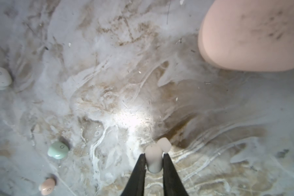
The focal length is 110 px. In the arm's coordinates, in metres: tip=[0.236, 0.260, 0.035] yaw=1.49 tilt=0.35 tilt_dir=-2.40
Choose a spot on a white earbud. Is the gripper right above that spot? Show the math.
White earbud: at (153, 162)
Going straight down, the gripper lands at: (153, 159)
Offset right in the picture ≈ 0.002 m
Offset up in the picture ≈ 0.004 m
Picture right, in the arm's axes = (cos(yaw), sin(yaw)) = (cos(1.49), sin(1.49)) = (0.081, 0.997)
Picture up, in the arm's axes = (-sin(yaw), cos(yaw)) = (-0.997, 0.081)
Move = offset right · picture right + offset up · picture up = 0.002 · (0.081, 0.997) + 0.004 · (-0.997, 0.081) = (-0.004, 0.002) m
Goal = tip + move = (0.236, 0.260) + (-0.004, 0.002) = (0.232, 0.262) m
Length of the move = √((-0.004)² + 0.002²) = 0.004 m
Lined up (within 0.02 m)? 0.004 < 0.02, so yes
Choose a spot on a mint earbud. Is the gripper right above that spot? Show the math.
Mint earbud: at (57, 150)
Going straight down, the gripper lands at: (153, 159)
Offset right in the picture ≈ -0.122 m
Offset up in the picture ≈ -0.019 m (measured parallel to the ground, though from here the point appears above the landing spot)
Picture right, in the arm's axes = (cos(yaw), sin(yaw)) = (cos(1.49), sin(1.49)) = (0.081, 0.997)
Picture up, in the arm's axes = (-sin(yaw), cos(yaw)) = (-0.997, 0.081)
Move = offset right · picture right + offset up · picture up = -0.122 · (0.081, 0.997) + (-0.019) · (-0.997, 0.081) = (0.009, -0.123) m
Goal = tip + move = (0.236, 0.260) + (0.009, -0.123) = (0.245, 0.137) m
Length of the move = √(0.009² + (-0.123)²) = 0.123 m
Lined up (within 0.02 m)? 0.123 ≥ 0.02, so no
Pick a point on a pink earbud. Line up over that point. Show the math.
Pink earbud: at (47, 185)
Going straight down, the gripper lands at: (153, 159)
Offset right in the picture ≈ -0.159 m
Offset up in the picture ≈ -0.082 m
Picture right, in the arm's axes = (cos(yaw), sin(yaw)) = (cos(1.49), sin(1.49)) = (0.081, 0.997)
Picture up, in the arm's axes = (-sin(yaw), cos(yaw)) = (-0.997, 0.081)
Move = offset right · picture right + offset up · picture up = -0.159 · (0.081, 0.997) + (-0.082) · (-0.997, 0.081) = (0.069, -0.165) m
Goal = tip + move = (0.236, 0.260) + (0.069, -0.165) = (0.305, 0.095) m
Length of the move = √(0.069² + (-0.165)²) = 0.179 m
Lined up already (within 0.02 m)? 0.179 ≥ 0.02, so no
